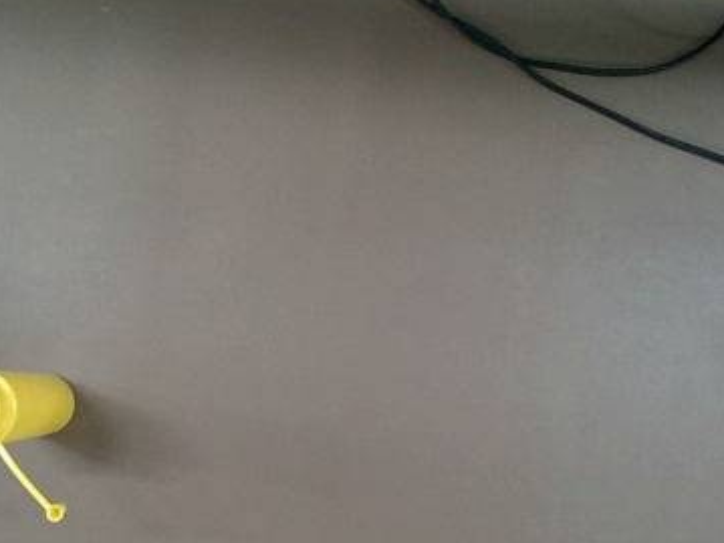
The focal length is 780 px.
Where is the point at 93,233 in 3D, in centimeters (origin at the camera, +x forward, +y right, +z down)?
(59.2, -20.8, -3.0)

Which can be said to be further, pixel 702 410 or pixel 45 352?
pixel 702 410

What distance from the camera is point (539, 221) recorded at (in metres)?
0.627

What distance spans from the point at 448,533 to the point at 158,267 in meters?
0.301

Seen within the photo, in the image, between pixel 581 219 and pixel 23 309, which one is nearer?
pixel 23 309

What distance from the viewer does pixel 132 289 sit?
58.9 centimetres

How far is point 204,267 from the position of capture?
1.958ft

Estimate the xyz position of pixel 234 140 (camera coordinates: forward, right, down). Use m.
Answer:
(0.612, -0.100, -0.102)

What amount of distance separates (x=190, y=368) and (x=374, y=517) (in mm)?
180

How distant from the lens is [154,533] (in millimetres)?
567

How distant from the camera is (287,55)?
0.626 meters

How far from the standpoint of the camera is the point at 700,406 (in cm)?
61.9

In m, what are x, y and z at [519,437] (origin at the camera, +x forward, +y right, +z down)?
(0.603, 0.119, 0.127)

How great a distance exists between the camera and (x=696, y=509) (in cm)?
60.8

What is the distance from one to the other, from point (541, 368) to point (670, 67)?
0.259 meters

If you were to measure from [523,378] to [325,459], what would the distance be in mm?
164

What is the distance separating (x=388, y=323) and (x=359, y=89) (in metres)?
0.185

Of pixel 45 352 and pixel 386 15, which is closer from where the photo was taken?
pixel 45 352

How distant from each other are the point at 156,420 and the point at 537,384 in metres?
0.293

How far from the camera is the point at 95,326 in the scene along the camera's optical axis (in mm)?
583

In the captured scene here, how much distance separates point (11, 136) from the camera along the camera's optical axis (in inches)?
23.50
